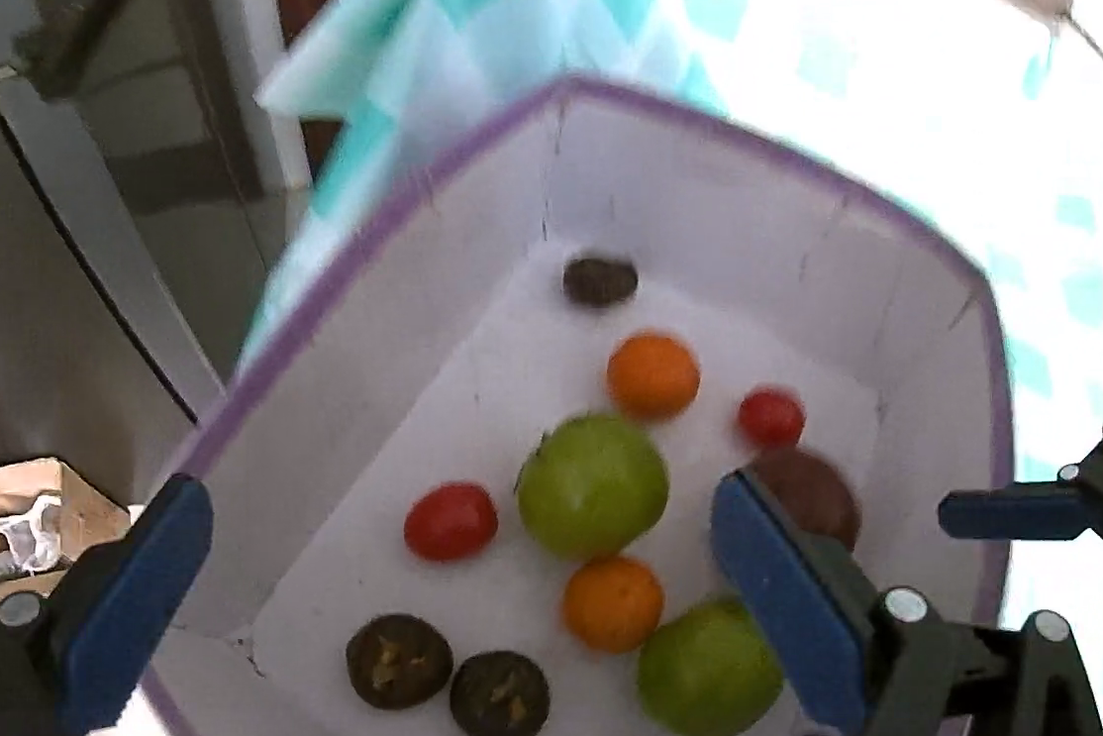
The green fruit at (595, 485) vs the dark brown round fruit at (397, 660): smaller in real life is the dark brown round fruit.
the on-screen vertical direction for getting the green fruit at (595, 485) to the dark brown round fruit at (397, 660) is down
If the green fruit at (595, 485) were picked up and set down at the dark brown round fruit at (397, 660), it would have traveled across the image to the left.
